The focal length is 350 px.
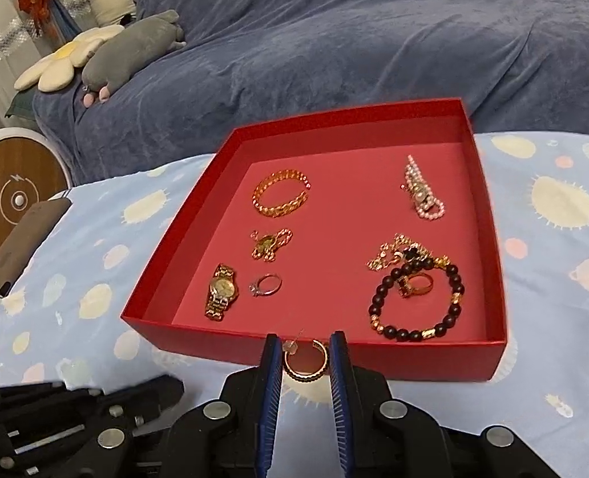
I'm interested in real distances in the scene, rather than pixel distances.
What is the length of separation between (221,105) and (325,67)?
28.8 cm

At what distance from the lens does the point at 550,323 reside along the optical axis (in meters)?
0.173

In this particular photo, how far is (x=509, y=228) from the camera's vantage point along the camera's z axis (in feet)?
0.767

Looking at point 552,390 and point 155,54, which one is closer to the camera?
point 552,390

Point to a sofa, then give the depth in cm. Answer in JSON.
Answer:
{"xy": [418, 25], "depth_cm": 63.7}

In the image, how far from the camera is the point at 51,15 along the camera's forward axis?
3.710ft

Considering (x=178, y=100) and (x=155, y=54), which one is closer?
(x=178, y=100)

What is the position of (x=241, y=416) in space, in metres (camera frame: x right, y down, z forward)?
(-0.013, 0.043, 0.077)

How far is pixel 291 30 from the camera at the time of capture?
834 millimetres

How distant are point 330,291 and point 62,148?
4.168 ft

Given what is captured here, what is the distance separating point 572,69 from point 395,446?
0.829 m

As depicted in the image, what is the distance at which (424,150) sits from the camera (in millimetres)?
318

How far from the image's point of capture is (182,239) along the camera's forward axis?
0.292m

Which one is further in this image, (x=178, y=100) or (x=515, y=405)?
(x=178, y=100)

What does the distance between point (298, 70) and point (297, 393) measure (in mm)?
723

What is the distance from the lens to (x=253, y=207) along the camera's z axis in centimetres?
34.3

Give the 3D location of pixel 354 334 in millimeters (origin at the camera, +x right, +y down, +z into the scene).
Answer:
(38, 61, 216)

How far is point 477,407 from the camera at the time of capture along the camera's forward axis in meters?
0.159
